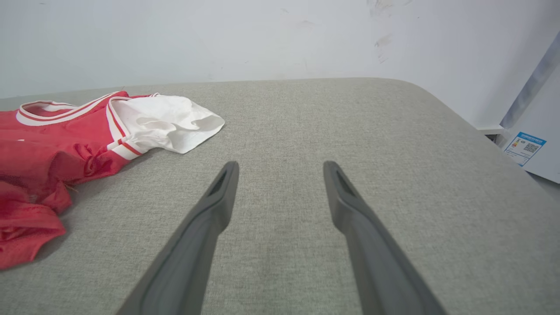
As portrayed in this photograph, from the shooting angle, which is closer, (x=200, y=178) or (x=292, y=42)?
(x=200, y=178)

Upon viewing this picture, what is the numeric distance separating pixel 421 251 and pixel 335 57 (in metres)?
0.531

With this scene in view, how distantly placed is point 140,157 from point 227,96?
16.3cm

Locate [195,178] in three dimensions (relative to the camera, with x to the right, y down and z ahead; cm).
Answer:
(-7.9, 2.2, 20.2)

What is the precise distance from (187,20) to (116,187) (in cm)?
47.7

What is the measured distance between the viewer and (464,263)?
14.6 cm

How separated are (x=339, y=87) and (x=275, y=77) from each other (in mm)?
278

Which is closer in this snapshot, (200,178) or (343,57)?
(200,178)

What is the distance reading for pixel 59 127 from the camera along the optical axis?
0.269 m

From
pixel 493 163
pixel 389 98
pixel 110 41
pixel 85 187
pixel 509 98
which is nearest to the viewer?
pixel 85 187

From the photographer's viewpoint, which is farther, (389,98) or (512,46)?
(512,46)

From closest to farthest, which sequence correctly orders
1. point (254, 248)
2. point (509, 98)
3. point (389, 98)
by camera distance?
point (254, 248) → point (389, 98) → point (509, 98)

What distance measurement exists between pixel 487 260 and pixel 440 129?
16.9cm

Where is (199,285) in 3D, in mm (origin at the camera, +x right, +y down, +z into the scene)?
(-24, 40, 65)

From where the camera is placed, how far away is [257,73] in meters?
0.589

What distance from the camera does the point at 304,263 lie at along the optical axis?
148mm

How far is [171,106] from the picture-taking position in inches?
9.78

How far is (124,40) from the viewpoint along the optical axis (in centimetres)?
52.6

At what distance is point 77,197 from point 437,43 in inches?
30.72

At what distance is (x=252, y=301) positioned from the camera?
5.20 inches

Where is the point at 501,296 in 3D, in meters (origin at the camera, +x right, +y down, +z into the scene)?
(0.146, 0.093, 0.130)

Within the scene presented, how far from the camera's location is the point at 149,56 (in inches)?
21.75

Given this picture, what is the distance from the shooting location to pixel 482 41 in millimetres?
550
